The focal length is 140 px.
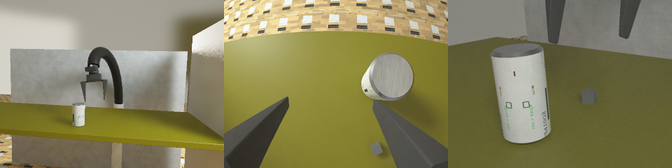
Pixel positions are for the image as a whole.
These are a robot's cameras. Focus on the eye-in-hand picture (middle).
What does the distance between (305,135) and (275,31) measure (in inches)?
41.38

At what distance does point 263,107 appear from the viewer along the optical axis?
311mm

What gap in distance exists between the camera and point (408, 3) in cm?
96.5

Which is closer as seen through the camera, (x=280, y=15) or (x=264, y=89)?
(x=264, y=89)

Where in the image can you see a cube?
(376, 148)

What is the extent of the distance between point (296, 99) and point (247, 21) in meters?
1.34

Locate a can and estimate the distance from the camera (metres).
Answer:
[388, 77], 0.170 metres

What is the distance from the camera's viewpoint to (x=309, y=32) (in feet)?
1.04

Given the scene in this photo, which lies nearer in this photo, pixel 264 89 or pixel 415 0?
pixel 264 89

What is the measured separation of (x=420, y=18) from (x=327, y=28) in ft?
2.64

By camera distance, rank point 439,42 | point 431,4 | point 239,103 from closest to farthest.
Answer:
1. point 439,42
2. point 239,103
3. point 431,4

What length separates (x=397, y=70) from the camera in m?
0.17

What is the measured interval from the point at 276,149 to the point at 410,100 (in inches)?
13.46

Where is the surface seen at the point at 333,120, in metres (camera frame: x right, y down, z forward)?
(-0.005, 0.079, 0.292)

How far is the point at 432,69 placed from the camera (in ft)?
0.92

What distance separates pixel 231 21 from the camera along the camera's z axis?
3.744ft

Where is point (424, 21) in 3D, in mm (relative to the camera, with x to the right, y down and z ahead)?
(765, -534, 937)

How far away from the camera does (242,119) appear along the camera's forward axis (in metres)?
0.31

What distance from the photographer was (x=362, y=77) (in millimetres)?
295
